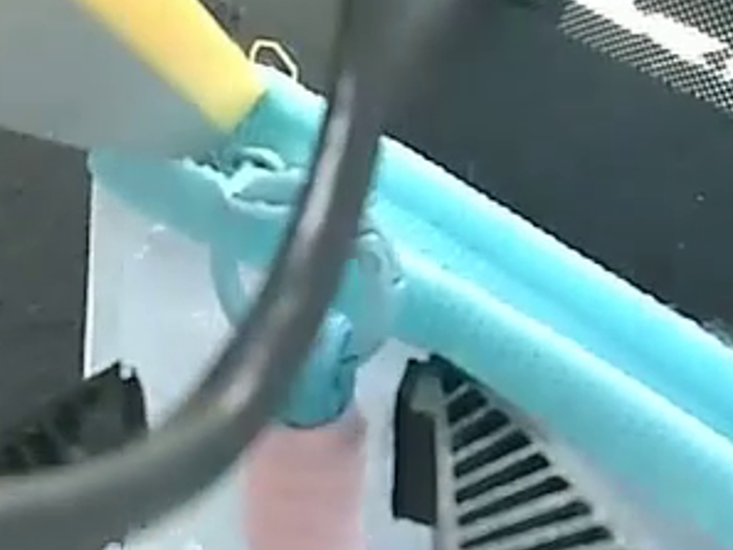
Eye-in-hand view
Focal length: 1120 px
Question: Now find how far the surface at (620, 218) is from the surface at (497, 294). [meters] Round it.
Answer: Around 0.36m, point to point.

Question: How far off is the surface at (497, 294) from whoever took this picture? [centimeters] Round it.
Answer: About 12cm.

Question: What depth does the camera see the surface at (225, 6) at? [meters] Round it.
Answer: I'd estimate 0.57m.

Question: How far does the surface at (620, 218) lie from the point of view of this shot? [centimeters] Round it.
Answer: Roughly 47cm.

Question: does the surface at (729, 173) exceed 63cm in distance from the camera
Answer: nope

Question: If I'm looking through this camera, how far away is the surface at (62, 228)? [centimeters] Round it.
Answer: The camera is 44cm from the surface at (62, 228).

